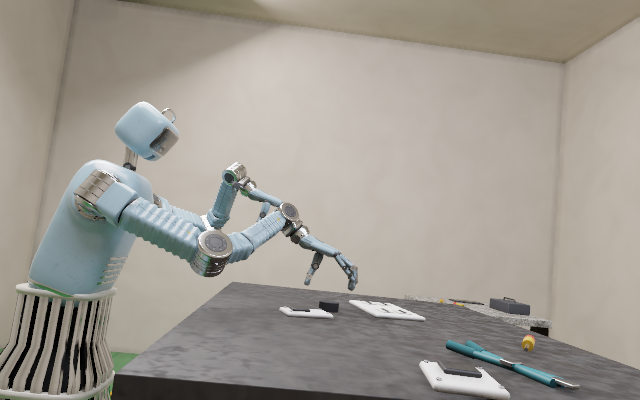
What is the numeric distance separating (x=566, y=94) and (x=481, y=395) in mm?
3856

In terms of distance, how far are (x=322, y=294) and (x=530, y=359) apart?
38.37 inches

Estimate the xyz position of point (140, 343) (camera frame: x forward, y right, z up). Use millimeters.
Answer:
(3455, -1342, -1072)

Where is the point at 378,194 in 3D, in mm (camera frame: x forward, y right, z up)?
(3702, 469, 44)

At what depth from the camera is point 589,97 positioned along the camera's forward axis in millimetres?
3544

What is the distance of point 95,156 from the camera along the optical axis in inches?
139.83

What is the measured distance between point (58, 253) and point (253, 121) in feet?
8.493

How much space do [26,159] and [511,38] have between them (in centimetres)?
369.6

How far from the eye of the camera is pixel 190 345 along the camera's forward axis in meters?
0.787

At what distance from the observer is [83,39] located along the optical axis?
362.5cm

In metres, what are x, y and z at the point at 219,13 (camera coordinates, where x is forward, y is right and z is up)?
(3.708, -0.806, 1.496)

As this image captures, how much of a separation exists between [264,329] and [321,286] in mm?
2635

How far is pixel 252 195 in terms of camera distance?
1620 millimetres

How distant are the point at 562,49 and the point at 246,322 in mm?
3676

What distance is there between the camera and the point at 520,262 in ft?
12.288

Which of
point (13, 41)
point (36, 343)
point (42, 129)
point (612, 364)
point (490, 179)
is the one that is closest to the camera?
point (612, 364)

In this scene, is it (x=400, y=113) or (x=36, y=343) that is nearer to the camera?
(x=36, y=343)

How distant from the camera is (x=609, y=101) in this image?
3311 millimetres

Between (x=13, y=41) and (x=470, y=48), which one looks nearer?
(x=13, y=41)

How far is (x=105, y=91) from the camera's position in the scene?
11.820 ft

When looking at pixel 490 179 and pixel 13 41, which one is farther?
pixel 490 179

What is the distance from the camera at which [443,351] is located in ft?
3.186

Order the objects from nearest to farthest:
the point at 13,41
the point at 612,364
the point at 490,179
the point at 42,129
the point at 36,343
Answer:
1. the point at 612,364
2. the point at 36,343
3. the point at 13,41
4. the point at 42,129
5. the point at 490,179
